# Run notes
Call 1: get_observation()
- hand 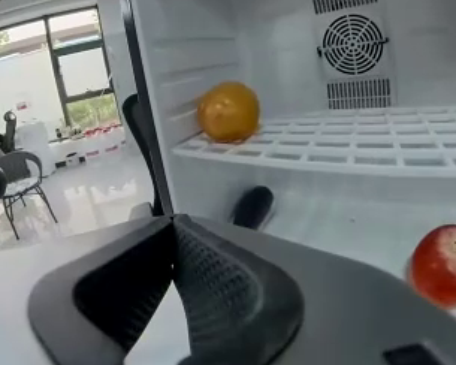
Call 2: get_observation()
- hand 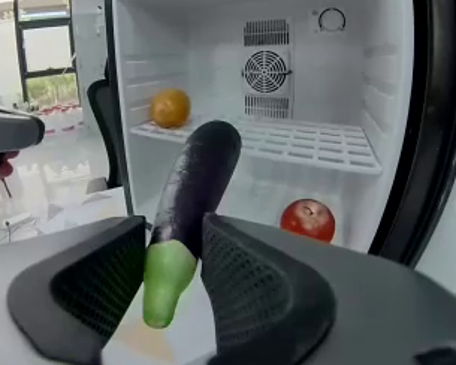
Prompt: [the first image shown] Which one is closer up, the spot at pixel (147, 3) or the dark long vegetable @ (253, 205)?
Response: the spot at pixel (147, 3)

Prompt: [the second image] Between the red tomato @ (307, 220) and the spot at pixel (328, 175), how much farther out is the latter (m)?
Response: 0.12 metres

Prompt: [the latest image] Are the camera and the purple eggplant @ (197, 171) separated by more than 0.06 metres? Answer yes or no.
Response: yes

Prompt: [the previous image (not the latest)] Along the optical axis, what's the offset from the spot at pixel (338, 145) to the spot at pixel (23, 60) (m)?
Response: 2.01 metres

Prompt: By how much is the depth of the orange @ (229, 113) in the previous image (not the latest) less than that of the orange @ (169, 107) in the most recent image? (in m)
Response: 0.11 metres

